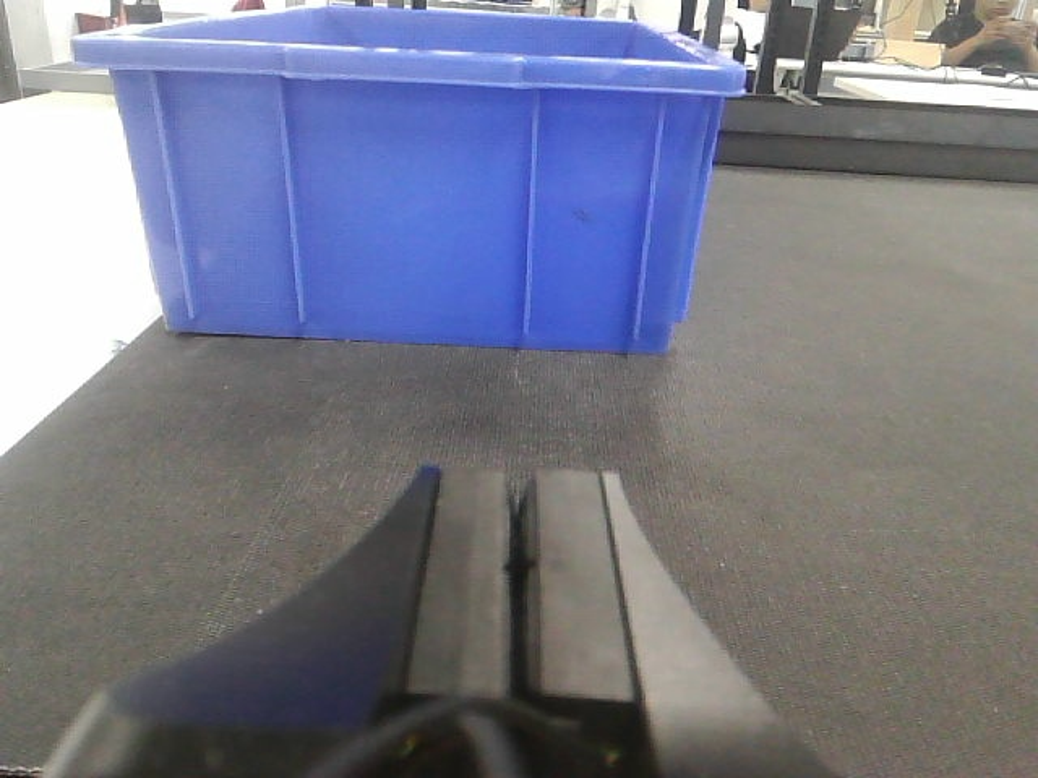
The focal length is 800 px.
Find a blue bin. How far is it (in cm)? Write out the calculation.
Location: (416, 195)
Opposite edges: (129, 162), (708, 189)
Span in the image = sqrt((708 - 129)^2 + (189 - 162)^2) = 580 px
Physical span ≈ 32.0 cm
Depth = focal length * physical span / span in the image = 800 * 32.0 / 580 = 44.1 cm
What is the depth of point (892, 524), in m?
0.349
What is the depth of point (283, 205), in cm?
44.9
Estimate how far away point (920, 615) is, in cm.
29.9
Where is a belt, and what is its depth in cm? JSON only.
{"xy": [842, 422], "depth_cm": 43.0}
